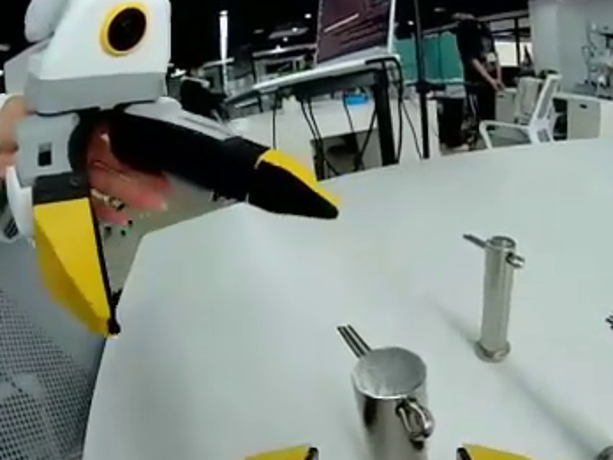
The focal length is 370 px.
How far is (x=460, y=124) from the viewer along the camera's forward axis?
388.4 cm

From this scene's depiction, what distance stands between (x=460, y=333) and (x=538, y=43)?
631.7 cm

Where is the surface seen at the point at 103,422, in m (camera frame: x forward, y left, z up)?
(0.175, 0.126, -0.105)

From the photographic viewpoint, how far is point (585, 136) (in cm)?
255.2

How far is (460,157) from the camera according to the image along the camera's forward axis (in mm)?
579

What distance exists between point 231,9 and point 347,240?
17.289 feet

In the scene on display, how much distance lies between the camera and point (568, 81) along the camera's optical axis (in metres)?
4.302

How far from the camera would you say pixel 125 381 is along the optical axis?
0.208 metres

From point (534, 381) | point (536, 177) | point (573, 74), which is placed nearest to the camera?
point (534, 381)

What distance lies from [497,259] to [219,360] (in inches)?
6.51

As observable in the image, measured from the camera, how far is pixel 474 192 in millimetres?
407

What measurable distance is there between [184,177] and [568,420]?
222 mm

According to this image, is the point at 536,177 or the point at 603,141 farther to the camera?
the point at 603,141

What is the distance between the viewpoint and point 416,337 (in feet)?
0.639

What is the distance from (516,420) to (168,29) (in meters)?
0.257

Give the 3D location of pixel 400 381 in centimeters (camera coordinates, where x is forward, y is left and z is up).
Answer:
(8.7, -2.3, -3.8)

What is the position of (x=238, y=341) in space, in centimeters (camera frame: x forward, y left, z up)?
(22.7, 4.4, -6.9)

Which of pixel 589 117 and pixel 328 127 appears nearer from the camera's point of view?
pixel 328 127

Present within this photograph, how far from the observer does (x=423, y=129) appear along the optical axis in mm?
1848

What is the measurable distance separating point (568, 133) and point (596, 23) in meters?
3.062

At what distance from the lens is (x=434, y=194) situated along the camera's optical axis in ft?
1.369

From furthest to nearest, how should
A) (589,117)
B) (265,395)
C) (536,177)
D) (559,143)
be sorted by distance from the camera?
(589,117), (559,143), (536,177), (265,395)

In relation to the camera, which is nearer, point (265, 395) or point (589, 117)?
point (265, 395)
